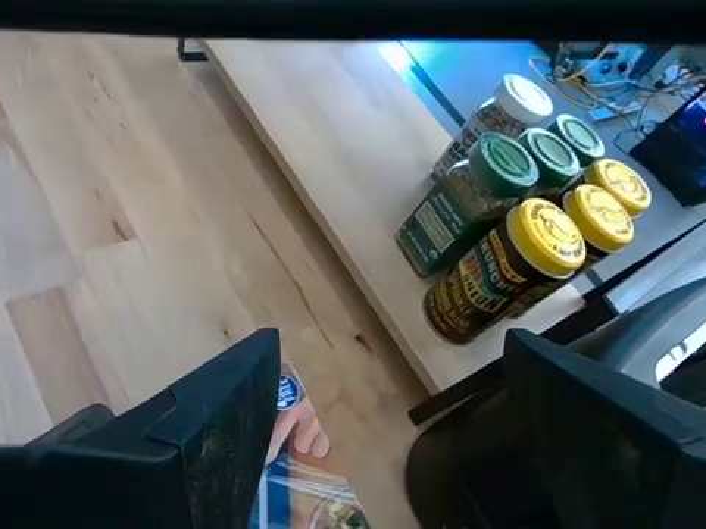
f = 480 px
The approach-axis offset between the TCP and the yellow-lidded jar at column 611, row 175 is 24.6cm.
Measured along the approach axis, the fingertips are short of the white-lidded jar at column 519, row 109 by 27.3cm.
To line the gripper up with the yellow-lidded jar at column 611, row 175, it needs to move 17.7cm right.
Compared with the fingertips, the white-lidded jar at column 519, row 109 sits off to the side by 11.4cm right.
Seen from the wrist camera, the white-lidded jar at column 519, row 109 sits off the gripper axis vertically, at 4.2cm up.
